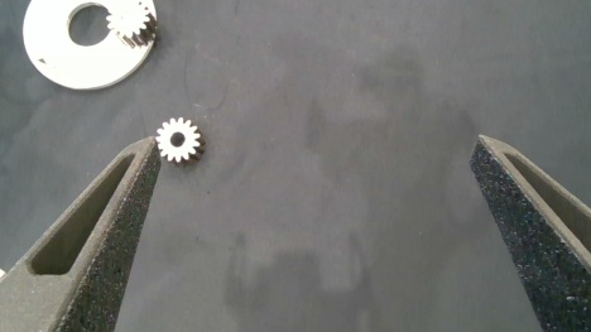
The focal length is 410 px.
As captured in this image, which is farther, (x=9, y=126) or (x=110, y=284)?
(x=9, y=126)

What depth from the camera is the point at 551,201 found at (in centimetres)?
10.0

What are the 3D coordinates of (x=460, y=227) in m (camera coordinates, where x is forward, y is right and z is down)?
(0.390, 0.154, 0.058)

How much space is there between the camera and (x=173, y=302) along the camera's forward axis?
1.235ft

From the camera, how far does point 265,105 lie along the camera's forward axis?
16.12 inches

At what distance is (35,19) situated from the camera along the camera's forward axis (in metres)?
0.417

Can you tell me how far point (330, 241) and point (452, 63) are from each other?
216 millimetres

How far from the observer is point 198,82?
0.413 meters

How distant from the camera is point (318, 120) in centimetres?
40.7

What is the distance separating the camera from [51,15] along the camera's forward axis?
16.44 inches

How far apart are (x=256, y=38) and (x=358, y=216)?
0.679ft

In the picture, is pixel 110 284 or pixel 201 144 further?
pixel 201 144

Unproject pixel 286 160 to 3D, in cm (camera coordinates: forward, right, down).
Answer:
(40.0, -1.0, -0.5)

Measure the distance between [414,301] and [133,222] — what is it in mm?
333

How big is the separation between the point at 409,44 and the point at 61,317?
0.415m

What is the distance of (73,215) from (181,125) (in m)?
0.301

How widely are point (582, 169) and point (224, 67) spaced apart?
36.2 cm

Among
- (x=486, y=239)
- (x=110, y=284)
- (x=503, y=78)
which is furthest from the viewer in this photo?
(x=503, y=78)

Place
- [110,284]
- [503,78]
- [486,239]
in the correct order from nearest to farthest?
[110,284]
[486,239]
[503,78]

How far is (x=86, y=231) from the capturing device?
89 mm

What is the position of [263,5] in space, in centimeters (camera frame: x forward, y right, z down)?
(42.8, -3.4, -16.8)

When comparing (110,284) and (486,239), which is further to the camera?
(486,239)

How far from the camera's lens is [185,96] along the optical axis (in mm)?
411
